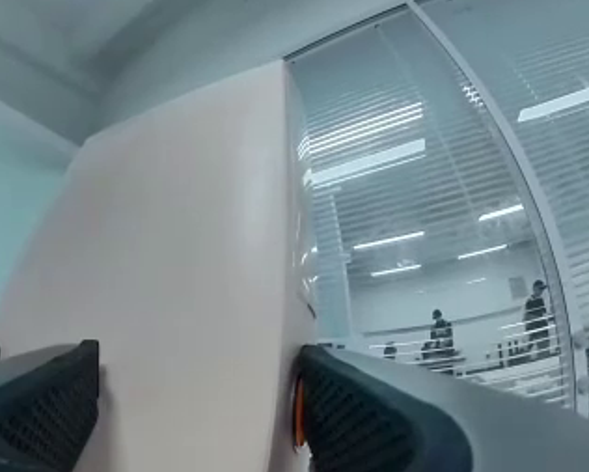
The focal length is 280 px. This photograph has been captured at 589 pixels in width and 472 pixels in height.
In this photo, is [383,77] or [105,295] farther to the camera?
[383,77]

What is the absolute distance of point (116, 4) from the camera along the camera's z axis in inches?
52.04

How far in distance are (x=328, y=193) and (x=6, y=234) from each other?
5.176ft

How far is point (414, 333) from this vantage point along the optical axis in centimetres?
71.3

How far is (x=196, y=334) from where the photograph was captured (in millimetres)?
90

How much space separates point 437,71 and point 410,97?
0.133 metres

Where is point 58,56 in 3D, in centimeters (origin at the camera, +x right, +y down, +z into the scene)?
(-172.3, -142.3, 139.6)

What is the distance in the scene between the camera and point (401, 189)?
0.815m

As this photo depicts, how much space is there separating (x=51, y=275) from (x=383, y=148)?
0.896 m

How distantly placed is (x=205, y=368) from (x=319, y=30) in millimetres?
1342

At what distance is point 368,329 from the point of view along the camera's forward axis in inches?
29.75

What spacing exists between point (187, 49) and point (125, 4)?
0.655 meters

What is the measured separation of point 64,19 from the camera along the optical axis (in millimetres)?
1247

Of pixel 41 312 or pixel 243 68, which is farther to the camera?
pixel 243 68

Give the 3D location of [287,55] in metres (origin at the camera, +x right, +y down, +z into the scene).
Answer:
(0.016, -0.764, 1.096)

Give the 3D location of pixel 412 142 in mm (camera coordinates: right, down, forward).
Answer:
(357, -261, 831)

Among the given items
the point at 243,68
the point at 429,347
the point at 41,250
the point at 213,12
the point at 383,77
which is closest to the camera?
the point at 41,250

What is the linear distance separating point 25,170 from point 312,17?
1763 mm

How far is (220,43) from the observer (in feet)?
4.361

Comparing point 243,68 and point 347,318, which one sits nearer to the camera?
point 347,318

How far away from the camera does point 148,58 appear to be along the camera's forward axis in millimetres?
1678

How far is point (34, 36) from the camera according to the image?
3.859 ft

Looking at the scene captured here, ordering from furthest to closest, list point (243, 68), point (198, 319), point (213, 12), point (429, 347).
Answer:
1. point (213, 12)
2. point (243, 68)
3. point (429, 347)
4. point (198, 319)
